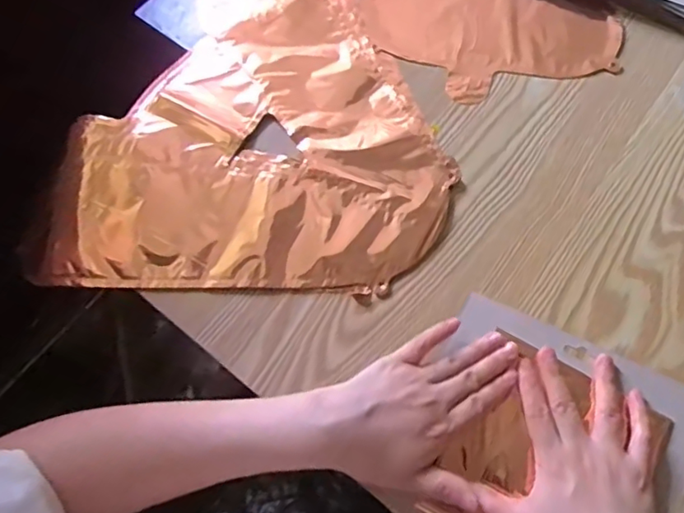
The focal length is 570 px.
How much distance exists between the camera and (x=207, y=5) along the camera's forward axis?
23.14 inches

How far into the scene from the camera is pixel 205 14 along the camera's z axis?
0.584 m

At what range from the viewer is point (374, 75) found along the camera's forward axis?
0.542m

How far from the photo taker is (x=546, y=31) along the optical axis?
528 millimetres

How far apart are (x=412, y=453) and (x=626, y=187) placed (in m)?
0.284

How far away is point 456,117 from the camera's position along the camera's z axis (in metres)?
0.515

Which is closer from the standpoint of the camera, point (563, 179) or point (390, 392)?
point (390, 392)

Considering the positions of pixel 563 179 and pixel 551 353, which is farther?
pixel 563 179

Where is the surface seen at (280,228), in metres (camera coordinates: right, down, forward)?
(-0.051, -0.026, 0.507)

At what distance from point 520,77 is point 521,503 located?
36.5 cm

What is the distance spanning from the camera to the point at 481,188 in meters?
0.488

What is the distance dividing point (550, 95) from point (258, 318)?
33.1 centimetres

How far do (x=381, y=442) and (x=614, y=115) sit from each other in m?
0.348

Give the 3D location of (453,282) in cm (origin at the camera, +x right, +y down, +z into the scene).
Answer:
(9.3, 2.1, 46.5)

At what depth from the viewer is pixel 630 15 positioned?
51.5 centimetres

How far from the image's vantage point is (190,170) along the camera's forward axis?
0.539 m

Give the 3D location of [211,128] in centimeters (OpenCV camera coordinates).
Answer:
(-12.0, -12.2, 54.9)

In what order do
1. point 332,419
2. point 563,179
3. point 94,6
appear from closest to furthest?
point 332,419 < point 563,179 < point 94,6

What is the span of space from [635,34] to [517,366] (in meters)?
0.346

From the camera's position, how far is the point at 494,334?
437mm

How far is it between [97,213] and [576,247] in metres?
0.426

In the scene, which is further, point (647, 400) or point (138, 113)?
point (138, 113)

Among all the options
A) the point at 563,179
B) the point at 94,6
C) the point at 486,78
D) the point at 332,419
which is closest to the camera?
the point at 332,419
